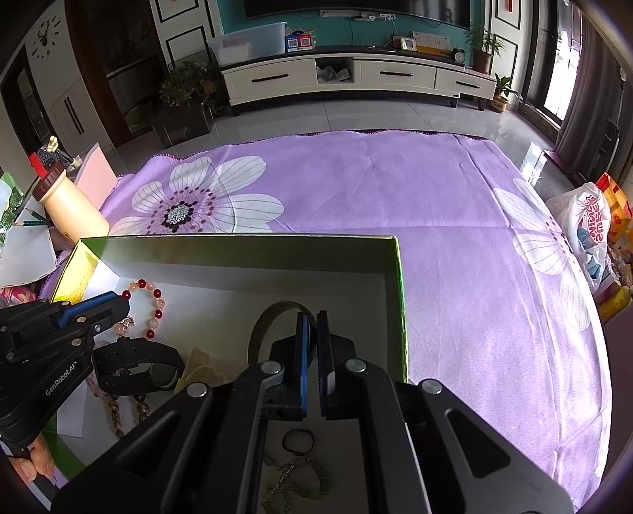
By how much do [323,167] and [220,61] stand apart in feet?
5.013

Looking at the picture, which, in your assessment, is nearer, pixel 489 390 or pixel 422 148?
pixel 489 390

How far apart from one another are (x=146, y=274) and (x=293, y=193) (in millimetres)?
174

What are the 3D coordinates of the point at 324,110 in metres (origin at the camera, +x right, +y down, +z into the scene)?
(0.072, -0.948, 1.370)

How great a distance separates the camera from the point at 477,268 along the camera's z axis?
7.26 inches

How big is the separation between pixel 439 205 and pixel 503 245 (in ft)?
0.270

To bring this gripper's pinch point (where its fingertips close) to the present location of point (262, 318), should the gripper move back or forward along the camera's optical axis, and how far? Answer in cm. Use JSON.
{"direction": "forward", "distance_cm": 4.4}

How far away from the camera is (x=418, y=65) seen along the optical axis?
114.6 cm

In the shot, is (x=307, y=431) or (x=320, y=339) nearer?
(x=320, y=339)

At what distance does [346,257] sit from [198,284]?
12.9cm

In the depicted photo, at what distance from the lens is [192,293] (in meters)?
0.194

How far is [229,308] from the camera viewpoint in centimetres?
18.3

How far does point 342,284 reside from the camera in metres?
0.161

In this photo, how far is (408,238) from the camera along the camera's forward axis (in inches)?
8.27

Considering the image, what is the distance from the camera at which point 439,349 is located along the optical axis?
0.152 meters

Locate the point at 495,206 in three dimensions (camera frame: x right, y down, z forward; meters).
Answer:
(0.215, -0.060, 0.225)

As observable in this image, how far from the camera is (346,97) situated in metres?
1.423

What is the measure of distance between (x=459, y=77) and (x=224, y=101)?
172.9cm

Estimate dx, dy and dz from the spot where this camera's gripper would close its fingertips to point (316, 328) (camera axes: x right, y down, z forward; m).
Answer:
(0.001, -0.004, -0.021)

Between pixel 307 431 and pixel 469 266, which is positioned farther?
pixel 469 266

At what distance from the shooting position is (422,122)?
4.075 feet

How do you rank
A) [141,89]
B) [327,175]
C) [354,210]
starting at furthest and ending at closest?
[141,89] → [327,175] → [354,210]

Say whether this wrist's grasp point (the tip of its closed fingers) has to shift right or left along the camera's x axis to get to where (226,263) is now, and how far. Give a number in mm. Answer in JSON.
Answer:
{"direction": "left", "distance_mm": 60}

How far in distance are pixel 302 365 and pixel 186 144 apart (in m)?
1.707

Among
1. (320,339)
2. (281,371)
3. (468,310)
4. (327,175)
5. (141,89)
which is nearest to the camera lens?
(281,371)

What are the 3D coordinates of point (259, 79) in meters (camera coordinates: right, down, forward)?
(-0.346, -1.143, 1.235)

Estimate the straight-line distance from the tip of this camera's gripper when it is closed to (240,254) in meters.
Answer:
0.062
